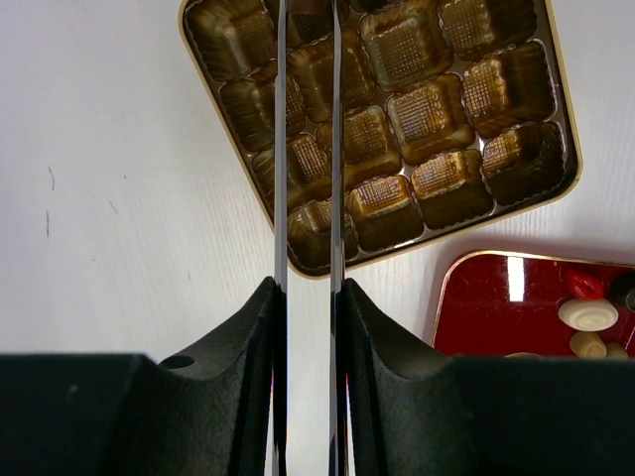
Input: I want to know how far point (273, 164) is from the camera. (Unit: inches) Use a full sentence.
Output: Measured from the camera, point (273, 164) is 10 inches away.
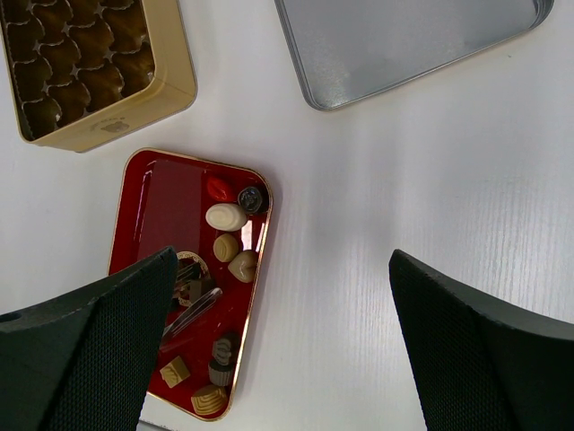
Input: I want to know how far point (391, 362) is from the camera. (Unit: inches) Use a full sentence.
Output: Measured from the camera, point (391, 362) is 11 inches away.
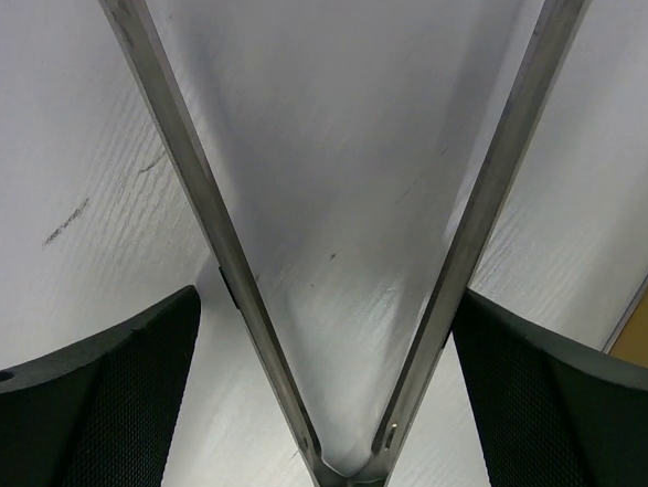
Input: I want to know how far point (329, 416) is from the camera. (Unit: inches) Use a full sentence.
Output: Measured from the camera, point (329, 416) is 7 inches away.
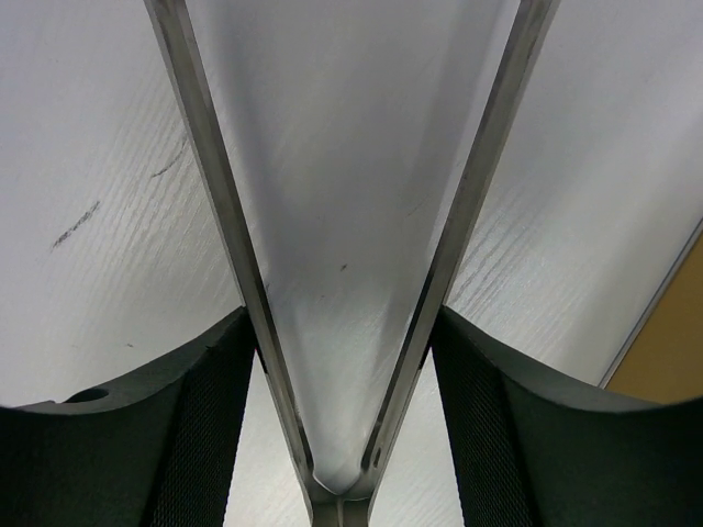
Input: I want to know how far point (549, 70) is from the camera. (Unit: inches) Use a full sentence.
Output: Measured from the camera, point (549, 70) is 5 inches away.
